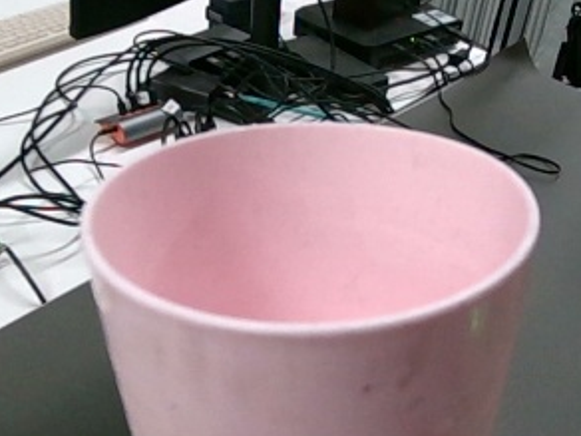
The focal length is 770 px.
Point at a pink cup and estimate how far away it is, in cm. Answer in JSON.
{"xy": [309, 283], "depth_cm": 16.5}
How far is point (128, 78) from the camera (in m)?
1.03
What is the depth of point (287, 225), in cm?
15.9
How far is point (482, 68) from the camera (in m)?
1.31
